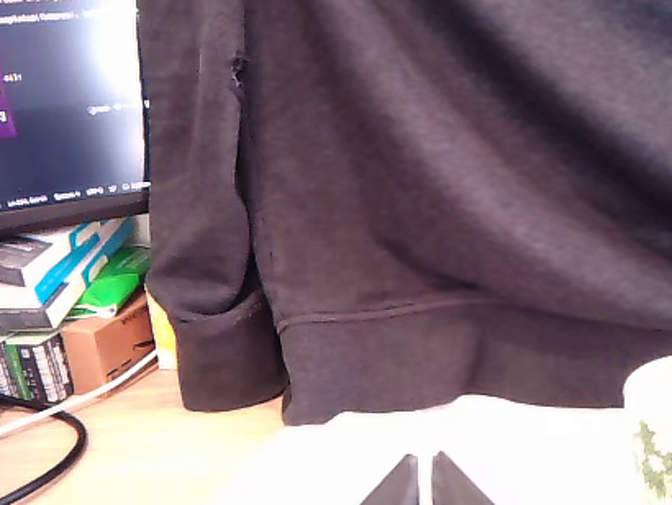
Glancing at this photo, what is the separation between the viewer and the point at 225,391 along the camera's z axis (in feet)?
1.74

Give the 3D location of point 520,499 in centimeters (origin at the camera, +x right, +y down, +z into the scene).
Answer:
(9.9, 13.2, 38.5)

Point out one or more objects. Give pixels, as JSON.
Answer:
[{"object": "cable", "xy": [27, 489]}]

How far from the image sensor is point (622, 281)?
432 mm

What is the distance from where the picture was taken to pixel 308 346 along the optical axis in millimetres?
495

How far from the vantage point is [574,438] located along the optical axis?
0.43 m

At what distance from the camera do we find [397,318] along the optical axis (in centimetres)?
49.2

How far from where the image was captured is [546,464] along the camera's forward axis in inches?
16.18

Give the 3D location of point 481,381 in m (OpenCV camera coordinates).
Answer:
(0.100, 0.089, 0.502)

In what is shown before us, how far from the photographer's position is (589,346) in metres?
0.46

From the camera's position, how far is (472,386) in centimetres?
50.5
